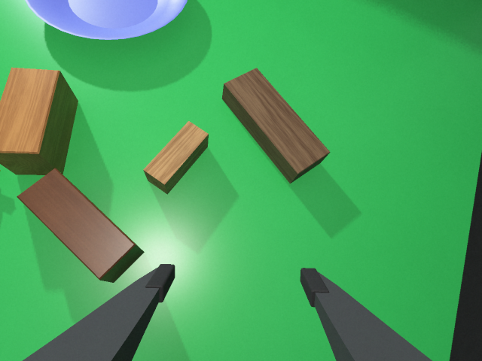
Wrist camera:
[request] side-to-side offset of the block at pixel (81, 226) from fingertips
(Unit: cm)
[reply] 11.7 left
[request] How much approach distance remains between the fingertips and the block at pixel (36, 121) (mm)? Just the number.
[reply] 102
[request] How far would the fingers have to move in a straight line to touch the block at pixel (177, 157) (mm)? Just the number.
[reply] 147
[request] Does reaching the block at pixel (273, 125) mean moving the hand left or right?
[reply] right
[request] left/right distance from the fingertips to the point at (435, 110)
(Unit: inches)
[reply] 9.7 right
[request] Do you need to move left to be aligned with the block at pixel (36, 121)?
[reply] yes
